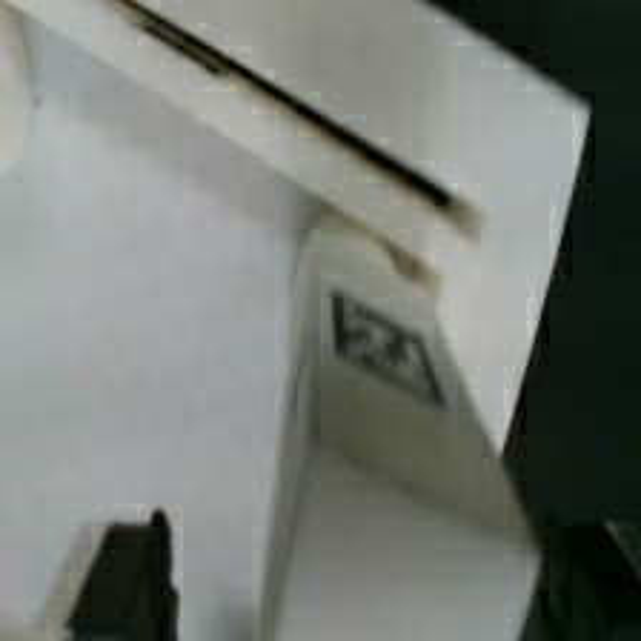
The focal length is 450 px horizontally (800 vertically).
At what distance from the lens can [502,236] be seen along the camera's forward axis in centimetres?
11.6

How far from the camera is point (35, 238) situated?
0.466ft

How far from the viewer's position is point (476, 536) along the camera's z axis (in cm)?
7.0

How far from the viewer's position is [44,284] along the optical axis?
14.5 centimetres

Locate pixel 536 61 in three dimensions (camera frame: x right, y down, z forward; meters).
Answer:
(0.063, -0.042, 0.135)

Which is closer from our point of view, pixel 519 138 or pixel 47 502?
pixel 519 138

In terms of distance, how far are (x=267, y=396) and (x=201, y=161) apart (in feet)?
0.156

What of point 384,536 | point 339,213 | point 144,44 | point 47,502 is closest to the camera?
point 384,536

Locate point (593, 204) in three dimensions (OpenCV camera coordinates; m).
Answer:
(0.084, -0.020, 0.142)

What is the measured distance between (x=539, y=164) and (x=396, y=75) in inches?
1.50

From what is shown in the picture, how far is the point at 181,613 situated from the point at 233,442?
44 mm

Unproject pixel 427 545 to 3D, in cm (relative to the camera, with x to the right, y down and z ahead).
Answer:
(1.6, 2.0, 7.0)

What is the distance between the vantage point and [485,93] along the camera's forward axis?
0.360ft

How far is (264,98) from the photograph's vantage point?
112mm

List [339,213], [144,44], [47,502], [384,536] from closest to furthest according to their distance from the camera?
[384,536] → [144,44] → [339,213] → [47,502]

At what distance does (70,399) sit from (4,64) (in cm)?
6.2

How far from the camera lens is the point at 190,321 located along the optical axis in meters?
0.147

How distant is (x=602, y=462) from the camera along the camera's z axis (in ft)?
0.517

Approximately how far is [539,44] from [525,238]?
0.132 feet

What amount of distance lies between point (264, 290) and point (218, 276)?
1.5 centimetres

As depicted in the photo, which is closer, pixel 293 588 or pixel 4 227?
pixel 293 588

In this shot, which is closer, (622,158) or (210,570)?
(622,158)

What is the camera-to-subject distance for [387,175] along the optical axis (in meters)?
0.116
